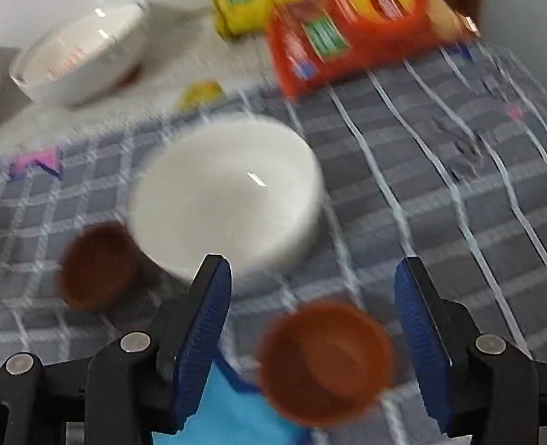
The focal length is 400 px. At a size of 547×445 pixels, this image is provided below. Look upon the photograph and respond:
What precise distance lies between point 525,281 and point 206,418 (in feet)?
0.703

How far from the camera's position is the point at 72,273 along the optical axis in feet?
0.906

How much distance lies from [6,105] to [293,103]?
45.2 cm

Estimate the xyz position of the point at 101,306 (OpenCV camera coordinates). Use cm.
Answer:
(-11.8, 6.1, 25.7)

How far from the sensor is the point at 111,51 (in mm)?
376

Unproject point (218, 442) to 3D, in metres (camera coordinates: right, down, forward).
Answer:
(-0.035, 0.131, 0.214)

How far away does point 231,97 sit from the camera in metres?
0.374

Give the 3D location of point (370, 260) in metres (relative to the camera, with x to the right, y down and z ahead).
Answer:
(0.062, 0.025, 0.257)

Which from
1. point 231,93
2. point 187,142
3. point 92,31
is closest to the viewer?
point 187,142

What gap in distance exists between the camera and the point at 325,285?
25.6cm

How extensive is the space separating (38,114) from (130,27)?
0.602 feet

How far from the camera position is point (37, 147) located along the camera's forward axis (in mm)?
398

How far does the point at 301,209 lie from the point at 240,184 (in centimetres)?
6.4

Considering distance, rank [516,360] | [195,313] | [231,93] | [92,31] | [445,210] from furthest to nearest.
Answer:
[92,31] → [231,93] → [445,210] → [195,313] → [516,360]

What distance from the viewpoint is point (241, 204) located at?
289 millimetres

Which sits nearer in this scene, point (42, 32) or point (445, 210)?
point (445, 210)

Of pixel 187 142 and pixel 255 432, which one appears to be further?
pixel 187 142

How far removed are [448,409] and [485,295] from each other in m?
0.189

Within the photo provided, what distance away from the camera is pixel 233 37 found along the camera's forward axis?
44.1 centimetres

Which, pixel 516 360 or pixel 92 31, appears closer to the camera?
pixel 516 360

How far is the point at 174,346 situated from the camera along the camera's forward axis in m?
0.081

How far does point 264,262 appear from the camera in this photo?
21.2cm

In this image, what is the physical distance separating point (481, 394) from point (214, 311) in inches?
2.53
